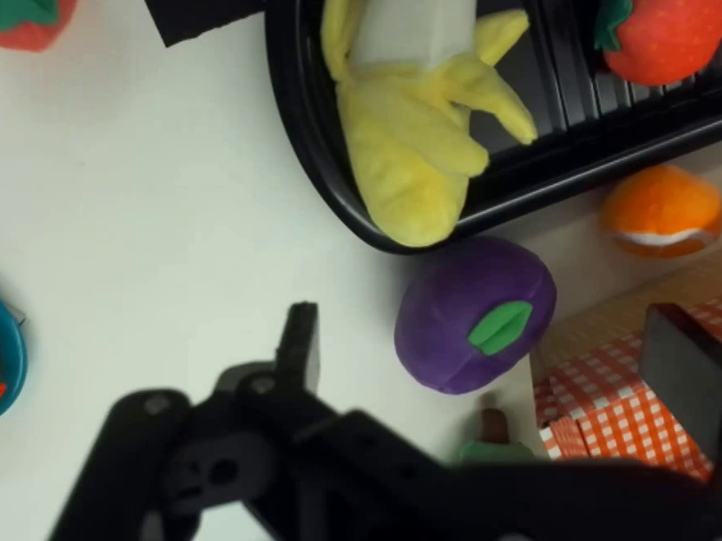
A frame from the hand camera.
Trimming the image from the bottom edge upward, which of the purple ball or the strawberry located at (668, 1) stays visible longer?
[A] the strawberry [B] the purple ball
A
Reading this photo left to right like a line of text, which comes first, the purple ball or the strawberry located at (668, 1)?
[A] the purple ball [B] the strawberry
A
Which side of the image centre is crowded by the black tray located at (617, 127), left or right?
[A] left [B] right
B
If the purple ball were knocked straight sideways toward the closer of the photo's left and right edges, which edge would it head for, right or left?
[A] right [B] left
A
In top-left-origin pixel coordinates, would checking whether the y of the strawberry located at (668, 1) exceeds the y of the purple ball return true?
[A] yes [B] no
B
